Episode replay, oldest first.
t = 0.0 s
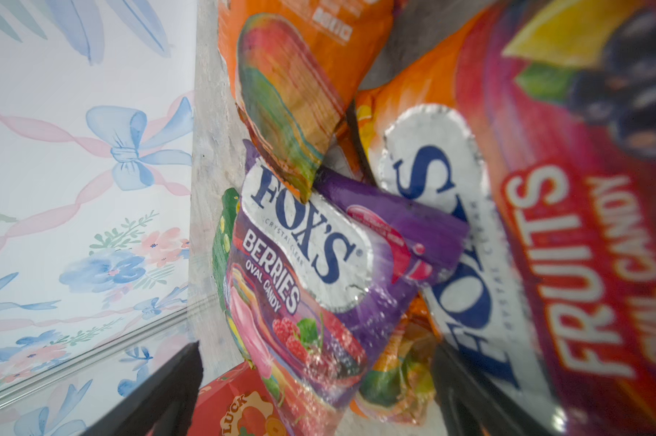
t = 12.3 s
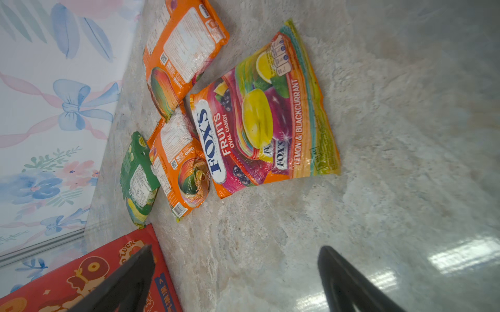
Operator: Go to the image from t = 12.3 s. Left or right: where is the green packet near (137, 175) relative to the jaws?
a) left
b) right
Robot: a
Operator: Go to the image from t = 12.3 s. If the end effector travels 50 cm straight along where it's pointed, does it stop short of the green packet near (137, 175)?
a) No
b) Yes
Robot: a
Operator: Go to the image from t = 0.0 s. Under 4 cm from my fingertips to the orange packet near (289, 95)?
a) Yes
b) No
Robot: b
